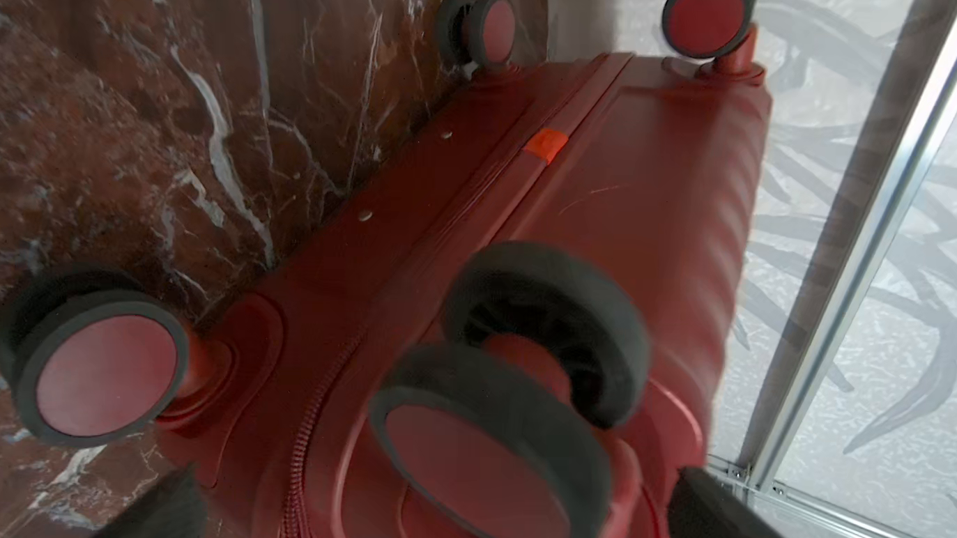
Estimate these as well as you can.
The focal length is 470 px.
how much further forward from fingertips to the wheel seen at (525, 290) 3.3 cm ahead.
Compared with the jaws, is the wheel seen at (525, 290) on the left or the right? From what I can see, right.
